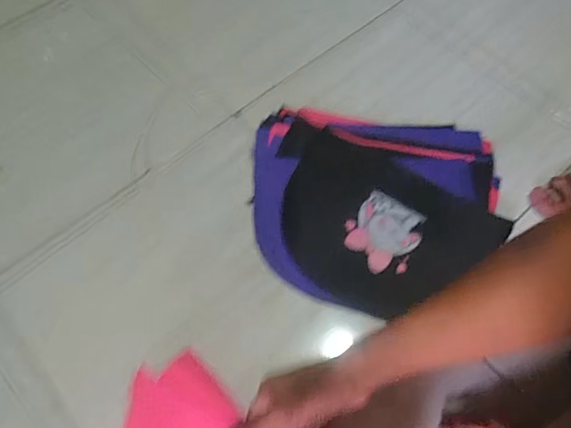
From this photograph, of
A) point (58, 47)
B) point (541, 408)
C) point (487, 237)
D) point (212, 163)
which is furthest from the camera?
point (58, 47)

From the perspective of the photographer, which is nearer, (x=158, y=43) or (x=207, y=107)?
(x=207, y=107)

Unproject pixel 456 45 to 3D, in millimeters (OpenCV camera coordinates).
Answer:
(286, -282, 728)

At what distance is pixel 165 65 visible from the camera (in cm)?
75.0

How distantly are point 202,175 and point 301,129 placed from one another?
15.6 centimetres

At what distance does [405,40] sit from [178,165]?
0.431 metres

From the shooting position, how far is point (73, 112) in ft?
2.353

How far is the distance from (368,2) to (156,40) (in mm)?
379

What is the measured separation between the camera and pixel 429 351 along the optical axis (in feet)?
1.174

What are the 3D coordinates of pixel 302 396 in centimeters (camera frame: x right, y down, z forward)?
(1.5, 15.3, 37.1)

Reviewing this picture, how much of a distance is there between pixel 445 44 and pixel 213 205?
0.473m

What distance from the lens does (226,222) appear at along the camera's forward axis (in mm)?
609

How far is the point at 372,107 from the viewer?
2.226 ft

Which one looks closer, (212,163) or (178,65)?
(212,163)

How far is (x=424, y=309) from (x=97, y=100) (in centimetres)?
61.0

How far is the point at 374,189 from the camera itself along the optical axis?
0.604 m

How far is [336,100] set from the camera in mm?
682

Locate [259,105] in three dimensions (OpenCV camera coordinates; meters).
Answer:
(-0.039, -0.165, 0.680)

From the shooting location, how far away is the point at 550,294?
320 millimetres

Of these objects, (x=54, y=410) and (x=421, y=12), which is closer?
(x=54, y=410)

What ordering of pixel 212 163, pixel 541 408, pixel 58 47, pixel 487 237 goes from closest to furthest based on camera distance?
pixel 541 408, pixel 487 237, pixel 212 163, pixel 58 47

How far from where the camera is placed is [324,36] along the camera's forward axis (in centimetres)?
75.6

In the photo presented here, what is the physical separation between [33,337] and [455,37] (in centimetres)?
75.9
